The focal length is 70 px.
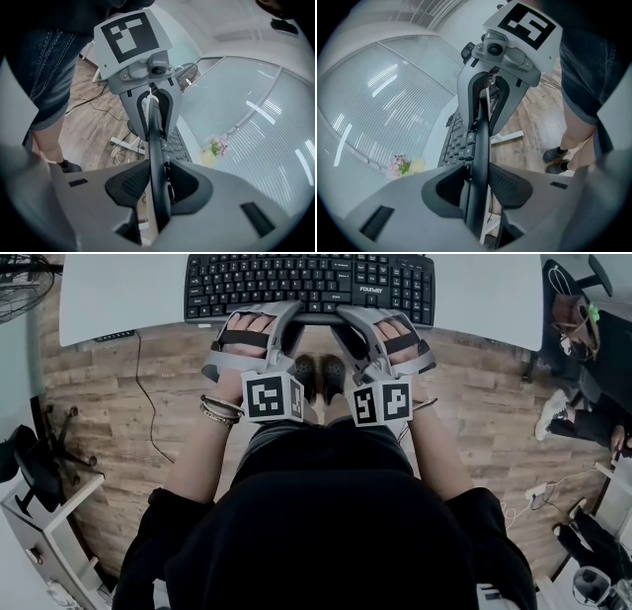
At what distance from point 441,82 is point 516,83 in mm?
1062

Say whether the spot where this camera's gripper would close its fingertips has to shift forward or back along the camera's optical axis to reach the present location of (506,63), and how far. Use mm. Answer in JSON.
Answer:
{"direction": "back", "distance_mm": 21}

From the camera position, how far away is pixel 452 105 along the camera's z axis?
55.8cm

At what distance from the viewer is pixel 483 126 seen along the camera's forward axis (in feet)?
0.40

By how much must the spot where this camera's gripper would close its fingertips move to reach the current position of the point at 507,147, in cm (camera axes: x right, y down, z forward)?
(38.7, 19.8, 72.8)

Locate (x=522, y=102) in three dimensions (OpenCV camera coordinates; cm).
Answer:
(71.8, -36.9, 97.0)

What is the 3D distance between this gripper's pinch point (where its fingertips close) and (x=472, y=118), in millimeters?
71

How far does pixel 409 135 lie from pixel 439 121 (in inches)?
10.65

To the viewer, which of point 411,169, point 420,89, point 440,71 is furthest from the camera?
point 440,71

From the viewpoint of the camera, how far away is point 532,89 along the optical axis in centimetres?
92.7

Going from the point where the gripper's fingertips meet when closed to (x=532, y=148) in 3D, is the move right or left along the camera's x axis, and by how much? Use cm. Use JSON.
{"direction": "right", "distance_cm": 58.4}

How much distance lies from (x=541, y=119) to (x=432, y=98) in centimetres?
123.9

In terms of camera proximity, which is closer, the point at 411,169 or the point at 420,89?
the point at 411,169

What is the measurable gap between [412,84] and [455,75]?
795mm

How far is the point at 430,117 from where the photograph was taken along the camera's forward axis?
2.121 feet

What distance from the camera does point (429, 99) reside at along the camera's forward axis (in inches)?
26.91

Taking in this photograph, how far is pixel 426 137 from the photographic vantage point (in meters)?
0.57

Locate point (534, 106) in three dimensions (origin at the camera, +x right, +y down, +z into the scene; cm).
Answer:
(78.8, -26.4, 79.7)

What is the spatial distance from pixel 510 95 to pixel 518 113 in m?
1.01

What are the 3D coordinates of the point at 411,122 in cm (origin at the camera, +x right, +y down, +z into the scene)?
(-52.5, -3.7, 50.7)

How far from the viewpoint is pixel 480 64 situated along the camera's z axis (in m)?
0.10

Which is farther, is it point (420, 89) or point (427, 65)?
point (427, 65)

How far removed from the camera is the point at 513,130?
886 mm

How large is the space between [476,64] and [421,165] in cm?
50.0

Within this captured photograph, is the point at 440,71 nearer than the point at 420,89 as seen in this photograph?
No

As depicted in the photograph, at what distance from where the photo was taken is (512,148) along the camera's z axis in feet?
2.57

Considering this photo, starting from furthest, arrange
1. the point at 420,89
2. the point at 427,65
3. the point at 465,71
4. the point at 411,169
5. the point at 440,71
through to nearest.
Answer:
1. the point at 440,71
2. the point at 427,65
3. the point at 420,89
4. the point at 411,169
5. the point at 465,71
